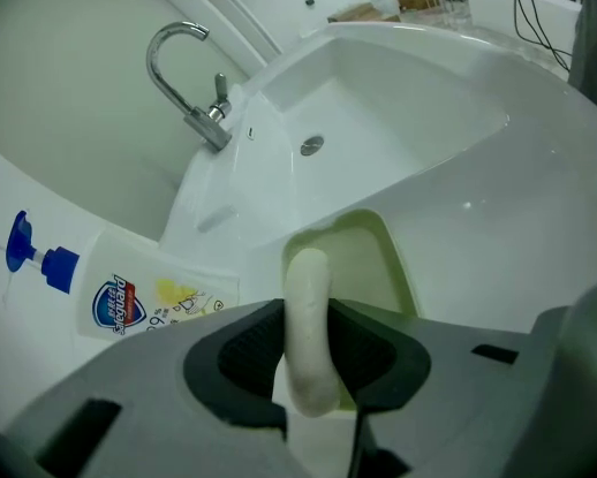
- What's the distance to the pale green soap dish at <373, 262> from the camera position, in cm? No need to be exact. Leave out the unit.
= 11
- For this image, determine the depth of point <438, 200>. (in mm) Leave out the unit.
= 99
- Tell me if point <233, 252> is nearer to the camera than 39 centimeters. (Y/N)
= Y
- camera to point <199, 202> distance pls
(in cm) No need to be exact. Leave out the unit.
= 28
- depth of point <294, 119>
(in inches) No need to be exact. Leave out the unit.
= 18
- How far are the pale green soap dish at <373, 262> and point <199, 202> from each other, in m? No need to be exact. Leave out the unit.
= 0.29
